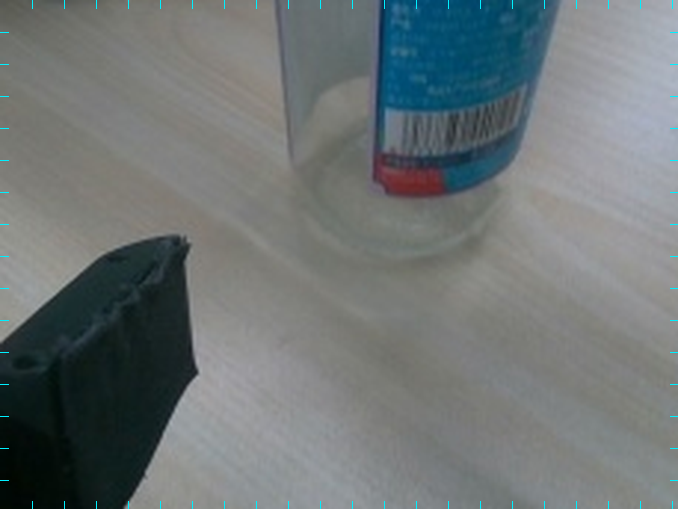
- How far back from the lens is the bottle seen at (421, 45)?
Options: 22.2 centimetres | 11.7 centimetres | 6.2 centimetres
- 11.7 centimetres
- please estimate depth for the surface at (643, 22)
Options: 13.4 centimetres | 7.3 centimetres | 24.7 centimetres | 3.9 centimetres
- 24.7 centimetres
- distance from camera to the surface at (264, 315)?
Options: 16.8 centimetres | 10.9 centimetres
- 16.8 centimetres
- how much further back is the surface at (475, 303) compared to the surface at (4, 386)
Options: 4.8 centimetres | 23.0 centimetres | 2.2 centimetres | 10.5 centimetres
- 10.5 centimetres
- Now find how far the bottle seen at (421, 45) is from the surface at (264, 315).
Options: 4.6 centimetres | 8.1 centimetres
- 8.1 centimetres
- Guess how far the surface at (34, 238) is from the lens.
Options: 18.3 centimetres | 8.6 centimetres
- 18.3 centimetres
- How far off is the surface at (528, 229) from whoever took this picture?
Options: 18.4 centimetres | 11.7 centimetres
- 18.4 centimetres
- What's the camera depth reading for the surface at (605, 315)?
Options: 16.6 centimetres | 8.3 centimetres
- 16.6 centimetres
